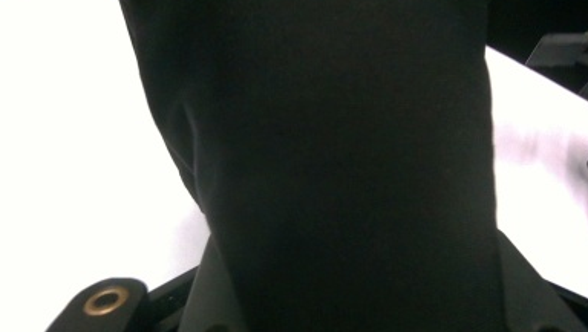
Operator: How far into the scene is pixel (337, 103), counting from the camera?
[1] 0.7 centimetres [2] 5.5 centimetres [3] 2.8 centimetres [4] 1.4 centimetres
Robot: [2]
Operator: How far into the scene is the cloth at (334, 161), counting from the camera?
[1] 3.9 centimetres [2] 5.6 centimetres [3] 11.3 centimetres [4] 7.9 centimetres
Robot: [2]
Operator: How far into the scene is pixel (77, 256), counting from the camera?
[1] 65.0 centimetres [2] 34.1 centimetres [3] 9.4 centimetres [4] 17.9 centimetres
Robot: [4]
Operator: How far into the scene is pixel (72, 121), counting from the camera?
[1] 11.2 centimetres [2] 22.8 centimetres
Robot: [2]
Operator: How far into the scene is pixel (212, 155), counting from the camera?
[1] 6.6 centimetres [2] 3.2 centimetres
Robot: [1]
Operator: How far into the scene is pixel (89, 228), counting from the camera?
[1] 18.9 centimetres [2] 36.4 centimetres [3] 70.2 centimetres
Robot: [1]
